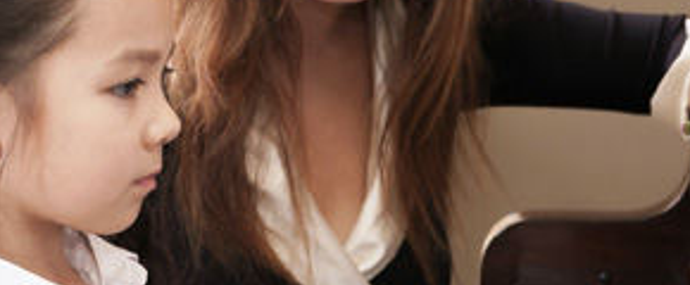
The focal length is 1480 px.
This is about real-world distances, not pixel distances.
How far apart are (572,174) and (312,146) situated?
62.5 inches

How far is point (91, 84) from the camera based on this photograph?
3.34ft

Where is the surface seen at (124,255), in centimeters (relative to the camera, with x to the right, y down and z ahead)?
(-18, 9, 123)

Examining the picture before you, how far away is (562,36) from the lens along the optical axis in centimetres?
169

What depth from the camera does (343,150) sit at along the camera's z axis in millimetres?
1580

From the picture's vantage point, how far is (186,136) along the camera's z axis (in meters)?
1.43

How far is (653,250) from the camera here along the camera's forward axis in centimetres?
167

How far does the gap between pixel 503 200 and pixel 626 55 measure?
142 centimetres

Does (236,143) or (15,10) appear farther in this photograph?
(236,143)

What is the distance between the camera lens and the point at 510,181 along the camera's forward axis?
3085 mm

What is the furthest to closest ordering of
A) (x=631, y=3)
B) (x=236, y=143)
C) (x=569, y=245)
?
(x=631, y=3)
(x=569, y=245)
(x=236, y=143)

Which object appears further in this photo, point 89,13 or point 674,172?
point 674,172

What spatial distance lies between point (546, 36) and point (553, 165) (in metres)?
1.40

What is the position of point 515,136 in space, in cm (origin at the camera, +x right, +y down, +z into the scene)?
(35, -1, 305)

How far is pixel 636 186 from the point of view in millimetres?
3061

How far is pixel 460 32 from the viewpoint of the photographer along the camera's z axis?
5.04 feet

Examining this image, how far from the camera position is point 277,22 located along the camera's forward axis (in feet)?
4.92

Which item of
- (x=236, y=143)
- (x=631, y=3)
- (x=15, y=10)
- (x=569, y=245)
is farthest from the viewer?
(x=631, y=3)

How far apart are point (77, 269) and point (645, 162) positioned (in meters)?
2.02

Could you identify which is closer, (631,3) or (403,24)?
(403,24)

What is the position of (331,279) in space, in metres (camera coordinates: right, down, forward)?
(-0.01, 0.14, 1.48)

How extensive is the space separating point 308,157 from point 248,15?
193 mm

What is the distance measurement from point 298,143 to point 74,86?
1.73 feet
